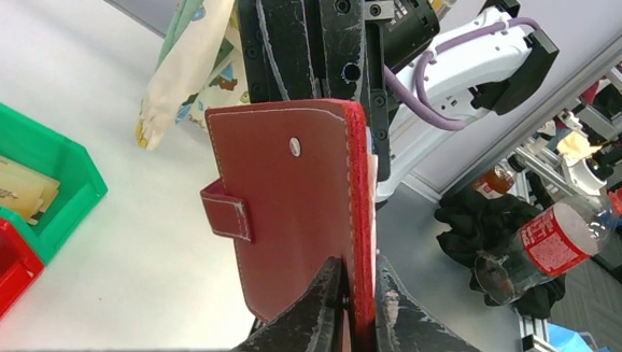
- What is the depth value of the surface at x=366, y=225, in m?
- 0.111m
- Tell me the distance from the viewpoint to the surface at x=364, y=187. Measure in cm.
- 10.9cm
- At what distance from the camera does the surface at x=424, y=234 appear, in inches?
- 35.4in
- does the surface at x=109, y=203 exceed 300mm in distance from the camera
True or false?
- true
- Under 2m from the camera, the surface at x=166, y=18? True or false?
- true
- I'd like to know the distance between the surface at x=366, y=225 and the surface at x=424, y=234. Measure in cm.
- 82.2cm
